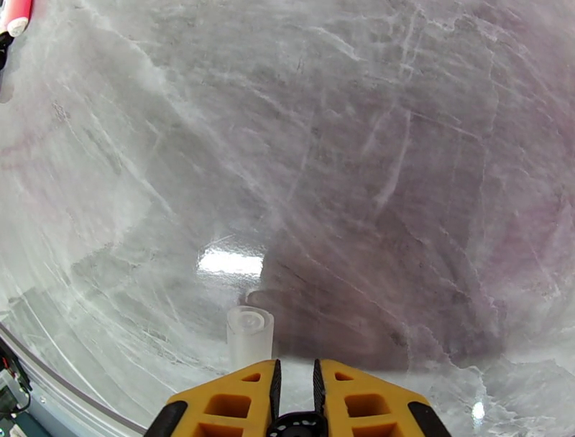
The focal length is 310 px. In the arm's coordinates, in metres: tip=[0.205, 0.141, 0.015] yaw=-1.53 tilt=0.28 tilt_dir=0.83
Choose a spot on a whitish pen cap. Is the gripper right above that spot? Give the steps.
Whitish pen cap: at (249, 332)
Going straight down, the gripper lands at: (307, 351)
Gap right in the image ≈ -0.020 m
Gap up in the image ≈ 0.009 m
Image right, in the arm's axes = (cos(yaw), sin(yaw)) = (cos(-1.53), sin(-1.53)) = (0.041, -0.999)
Image up, in the arm's axes = (-sin(yaw), cos(yaw)) = (0.999, 0.041)
Move = gap right × image right + gap up × image up = -0.020 × (0.041, -0.999) + 0.009 × (0.999, 0.041) = (0.008, 0.020) m
Goal = tip + move = (0.205, 0.141) + (0.008, 0.020) = (0.213, 0.161) m
Length of the move = √(0.008² + 0.020²) = 0.022 m
Lined up (within 0.02 m)? 0.022 ≥ 0.02, so no
